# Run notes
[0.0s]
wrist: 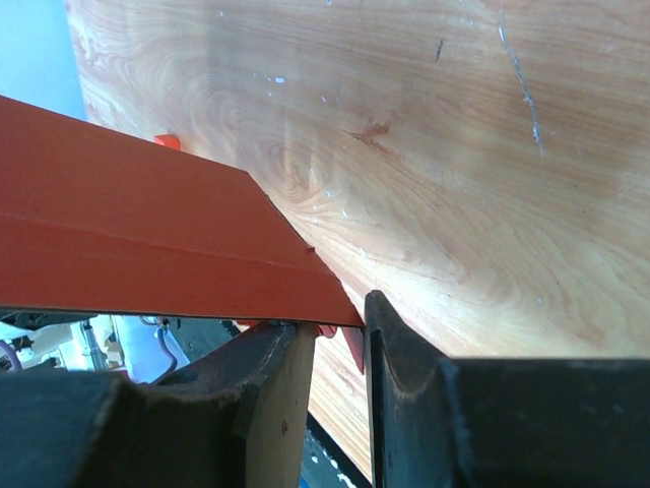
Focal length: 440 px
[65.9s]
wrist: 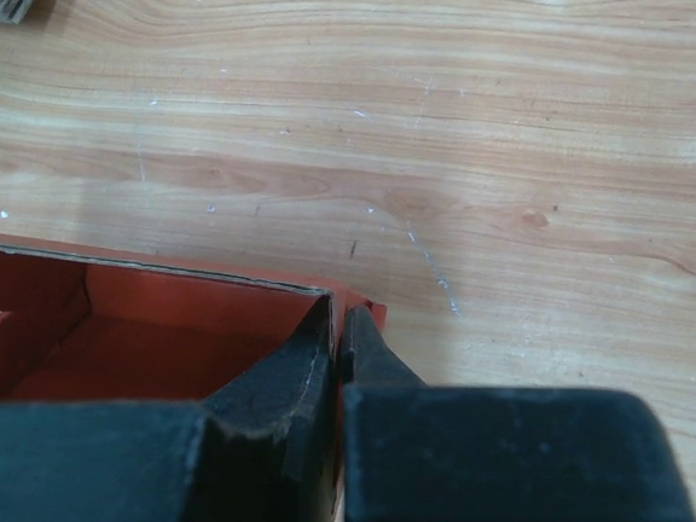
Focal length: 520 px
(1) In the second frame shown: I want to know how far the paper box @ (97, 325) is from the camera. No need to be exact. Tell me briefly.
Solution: From the lens, the paper box @ (97, 325) is about 218 mm away.
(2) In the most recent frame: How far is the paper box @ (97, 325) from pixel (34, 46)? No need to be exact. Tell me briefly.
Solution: The paper box @ (97, 325) and pixel (34, 46) sit about 140 mm from each other.
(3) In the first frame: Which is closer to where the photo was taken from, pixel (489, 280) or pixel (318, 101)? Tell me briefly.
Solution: Of pixel (489, 280) and pixel (318, 101), the one in front from the camera's view is pixel (489, 280).
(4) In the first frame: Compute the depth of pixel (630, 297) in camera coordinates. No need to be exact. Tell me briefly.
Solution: The distance between the lens and pixel (630, 297) is 116 mm.
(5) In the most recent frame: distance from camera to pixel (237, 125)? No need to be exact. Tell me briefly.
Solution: From where the picture was taken, pixel (237, 125) is about 223 mm away.
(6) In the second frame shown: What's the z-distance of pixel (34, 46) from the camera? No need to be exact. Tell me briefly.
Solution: Pixel (34, 46) is at a depth of 247 mm.
